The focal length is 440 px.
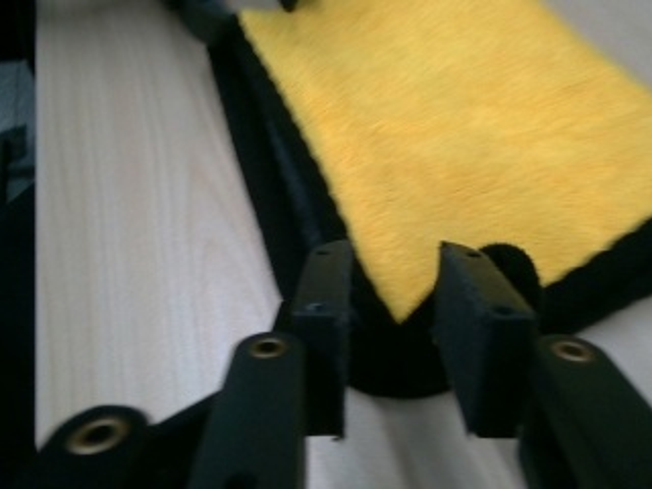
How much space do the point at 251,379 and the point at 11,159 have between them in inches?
56.47

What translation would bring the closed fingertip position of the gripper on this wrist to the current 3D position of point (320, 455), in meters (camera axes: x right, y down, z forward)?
(-0.016, 0.053, 0.014)

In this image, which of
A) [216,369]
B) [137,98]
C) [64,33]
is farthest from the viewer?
[64,33]

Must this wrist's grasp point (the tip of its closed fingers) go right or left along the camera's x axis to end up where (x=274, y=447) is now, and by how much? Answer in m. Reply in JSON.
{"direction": "left", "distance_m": 0.021}

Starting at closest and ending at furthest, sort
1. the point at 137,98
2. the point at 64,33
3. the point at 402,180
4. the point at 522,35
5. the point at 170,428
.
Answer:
1. the point at 170,428
2. the point at 402,180
3. the point at 522,35
4. the point at 137,98
5. the point at 64,33

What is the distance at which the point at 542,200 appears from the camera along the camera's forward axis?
15.5cm

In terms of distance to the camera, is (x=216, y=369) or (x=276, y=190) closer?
(x=216, y=369)

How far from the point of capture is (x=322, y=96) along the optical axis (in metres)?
0.20

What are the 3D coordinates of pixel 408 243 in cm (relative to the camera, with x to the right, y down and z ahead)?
(2.9, 0.0, 15.3)

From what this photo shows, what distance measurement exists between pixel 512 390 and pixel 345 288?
0.109ft

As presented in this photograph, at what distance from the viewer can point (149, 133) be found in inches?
8.17

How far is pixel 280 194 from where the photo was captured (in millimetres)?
174

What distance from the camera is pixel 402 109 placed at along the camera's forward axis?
0.19 m

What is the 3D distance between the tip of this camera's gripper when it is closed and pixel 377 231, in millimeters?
47

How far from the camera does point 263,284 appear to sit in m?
0.16

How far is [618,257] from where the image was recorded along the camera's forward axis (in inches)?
5.42

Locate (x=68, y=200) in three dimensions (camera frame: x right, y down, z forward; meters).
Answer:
(-0.108, -0.018, 0.192)

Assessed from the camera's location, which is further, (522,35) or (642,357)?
(522,35)

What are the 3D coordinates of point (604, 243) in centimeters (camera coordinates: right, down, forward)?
(9.2, 0.0, 14.1)

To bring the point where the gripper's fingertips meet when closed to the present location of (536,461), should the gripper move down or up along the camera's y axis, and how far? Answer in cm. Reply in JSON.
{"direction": "down", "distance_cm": 2.6}

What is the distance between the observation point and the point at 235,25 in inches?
8.97

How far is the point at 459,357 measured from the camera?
0.266 feet

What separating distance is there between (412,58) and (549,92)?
63mm

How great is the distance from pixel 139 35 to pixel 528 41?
20.6 centimetres

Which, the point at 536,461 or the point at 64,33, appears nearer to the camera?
the point at 536,461

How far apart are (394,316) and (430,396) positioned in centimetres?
2.6
